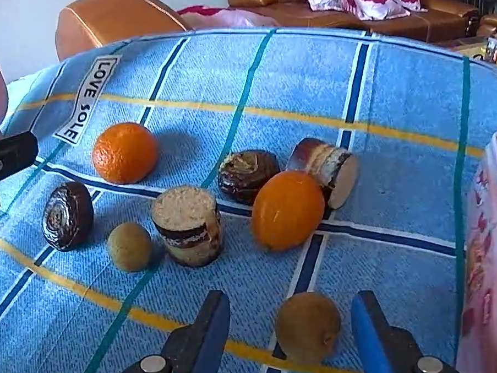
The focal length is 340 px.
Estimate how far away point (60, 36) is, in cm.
109.6
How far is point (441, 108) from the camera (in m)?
0.208
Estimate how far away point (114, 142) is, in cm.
19.6
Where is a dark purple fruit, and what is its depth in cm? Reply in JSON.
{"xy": [68, 216], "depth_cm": 16.6}
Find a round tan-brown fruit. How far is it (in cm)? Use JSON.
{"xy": [306, 320], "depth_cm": 11.9}
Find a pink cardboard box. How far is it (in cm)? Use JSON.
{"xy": [487, 342], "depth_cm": 9.8}
